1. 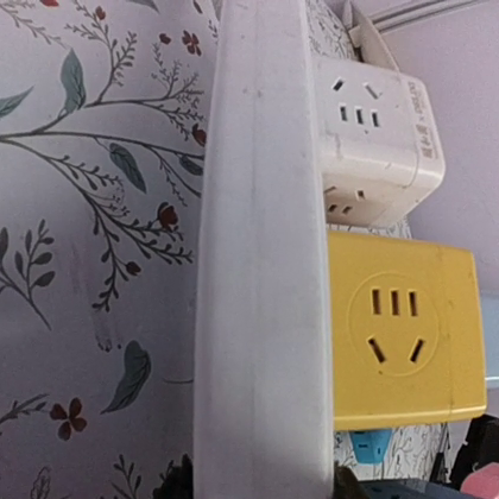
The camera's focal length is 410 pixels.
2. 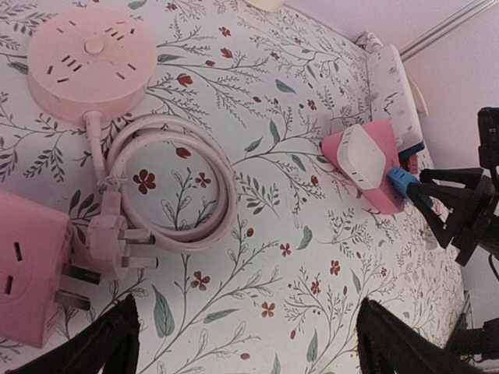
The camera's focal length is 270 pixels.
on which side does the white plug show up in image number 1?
right

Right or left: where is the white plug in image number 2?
left

